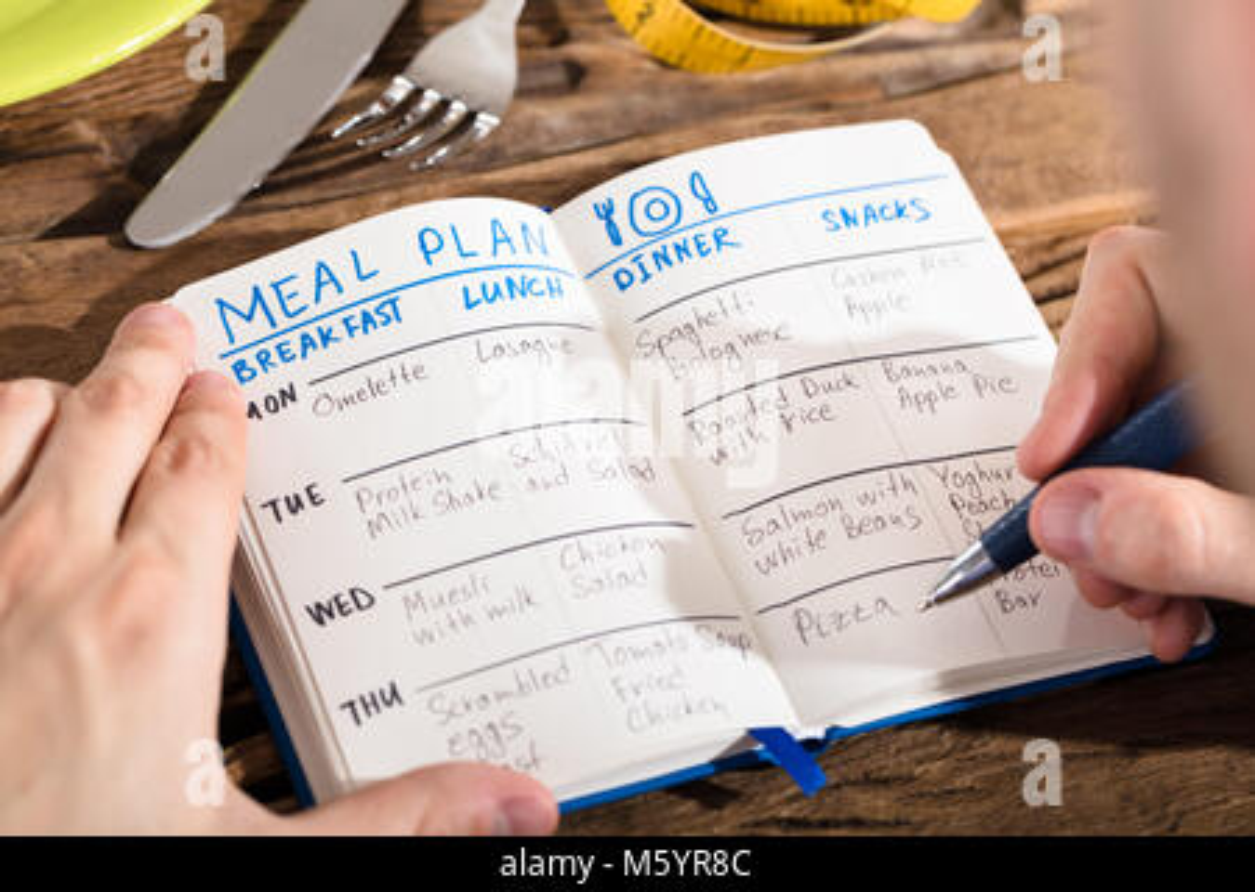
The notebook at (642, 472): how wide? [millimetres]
186 mm
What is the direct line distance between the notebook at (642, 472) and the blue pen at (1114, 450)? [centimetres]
10.7 cm
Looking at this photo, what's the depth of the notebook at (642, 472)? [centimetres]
47.9 cm
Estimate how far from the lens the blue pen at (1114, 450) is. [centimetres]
44.8 cm
